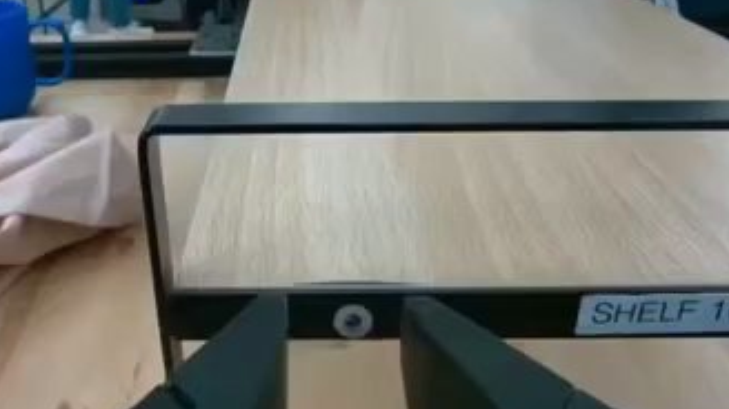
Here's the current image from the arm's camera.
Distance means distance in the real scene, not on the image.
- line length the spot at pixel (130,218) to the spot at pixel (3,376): 126mm
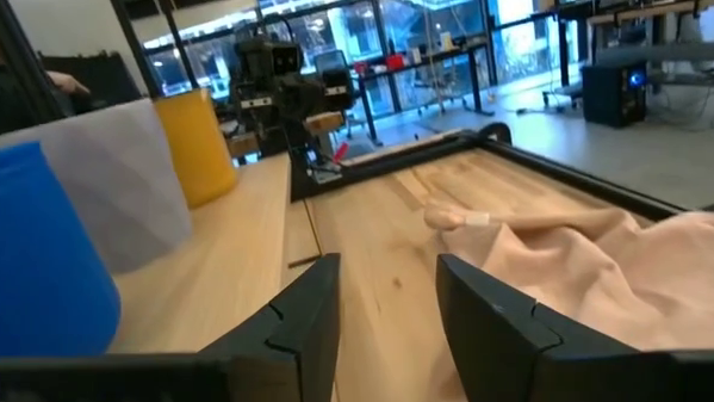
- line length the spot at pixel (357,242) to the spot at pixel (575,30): 4931mm
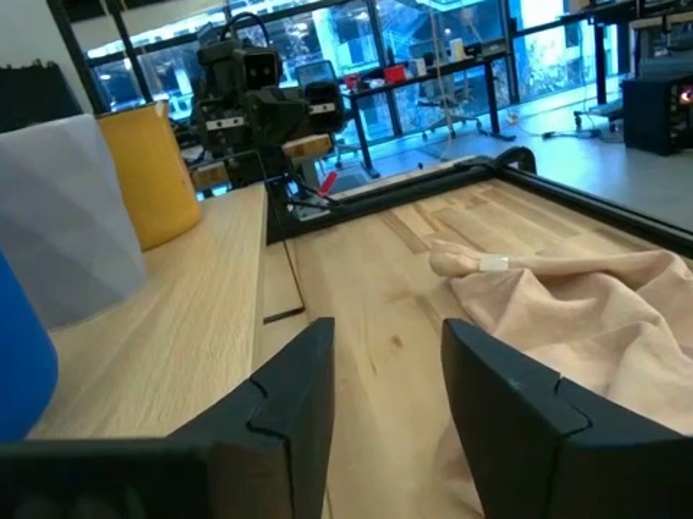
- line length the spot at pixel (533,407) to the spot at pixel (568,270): 370mm
